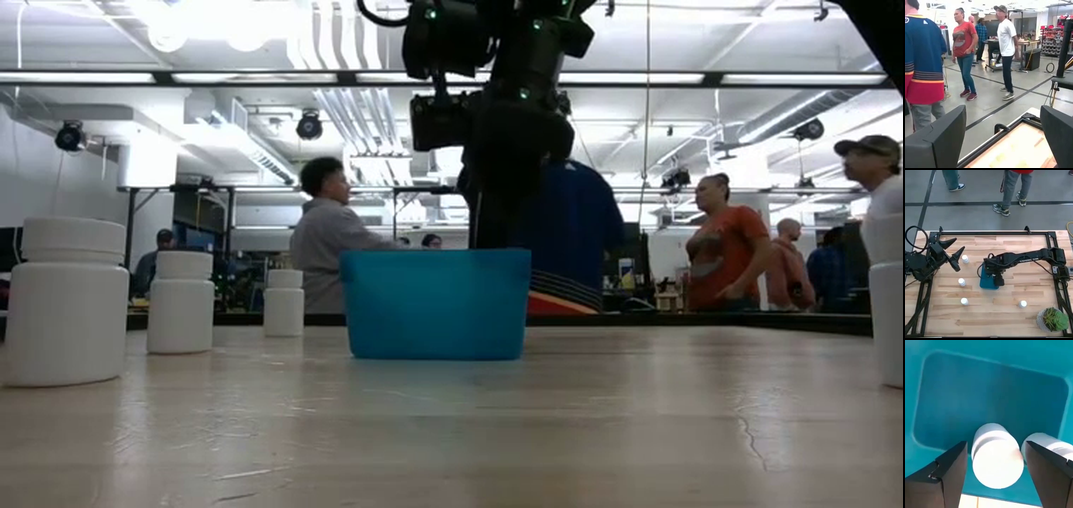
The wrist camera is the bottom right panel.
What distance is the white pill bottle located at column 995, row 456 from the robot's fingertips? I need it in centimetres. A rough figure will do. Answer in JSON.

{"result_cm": 1}

